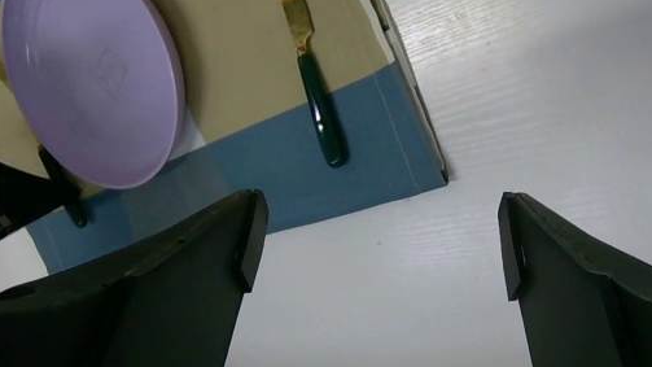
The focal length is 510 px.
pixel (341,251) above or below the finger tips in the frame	Below
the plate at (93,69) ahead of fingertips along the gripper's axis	241 mm
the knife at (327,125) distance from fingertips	213 mm
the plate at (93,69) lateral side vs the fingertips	Left
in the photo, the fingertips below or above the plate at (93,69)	Below
